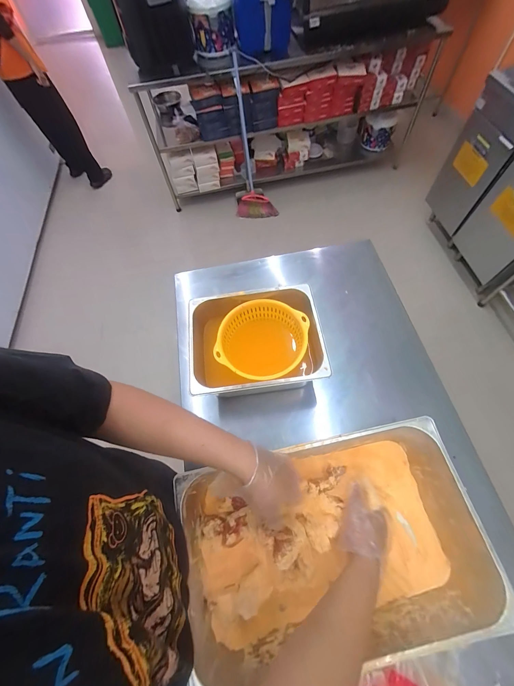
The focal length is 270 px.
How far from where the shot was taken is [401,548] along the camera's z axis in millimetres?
591

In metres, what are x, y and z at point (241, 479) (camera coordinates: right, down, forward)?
(-0.023, 0.203, 0.409)

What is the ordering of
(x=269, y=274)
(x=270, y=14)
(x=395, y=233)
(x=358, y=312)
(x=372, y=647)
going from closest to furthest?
(x=372, y=647) → (x=358, y=312) → (x=269, y=274) → (x=270, y=14) → (x=395, y=233)

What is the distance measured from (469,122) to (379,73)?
695mm

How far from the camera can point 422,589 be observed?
0.54m

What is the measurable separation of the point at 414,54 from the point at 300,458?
263.1 centimetres

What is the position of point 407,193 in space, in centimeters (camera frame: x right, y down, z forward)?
(114.4, -113.4, 208.8)

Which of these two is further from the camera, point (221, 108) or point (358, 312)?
point (221, 108)

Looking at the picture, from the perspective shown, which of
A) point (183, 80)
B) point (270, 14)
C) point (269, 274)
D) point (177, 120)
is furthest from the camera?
point (177, 120)

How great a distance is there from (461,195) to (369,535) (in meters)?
2.10

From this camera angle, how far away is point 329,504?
0.57 m

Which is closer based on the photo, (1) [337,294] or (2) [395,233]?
(1) [337,294]

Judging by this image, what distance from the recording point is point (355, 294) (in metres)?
0.86

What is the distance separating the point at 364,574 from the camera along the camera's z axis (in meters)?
0.42

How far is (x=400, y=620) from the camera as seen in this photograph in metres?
0.48

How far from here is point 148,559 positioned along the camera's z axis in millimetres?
312

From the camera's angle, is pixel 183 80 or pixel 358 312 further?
pixel 183 80

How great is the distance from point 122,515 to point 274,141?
2.65 metres

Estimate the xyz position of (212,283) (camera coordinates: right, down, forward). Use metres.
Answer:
(-0.153, -0.204, 0.940)

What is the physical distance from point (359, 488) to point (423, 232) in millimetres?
2237

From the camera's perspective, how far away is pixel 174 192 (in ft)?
7.51

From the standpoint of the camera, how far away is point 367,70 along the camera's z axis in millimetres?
1764

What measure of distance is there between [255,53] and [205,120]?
0.48 meters
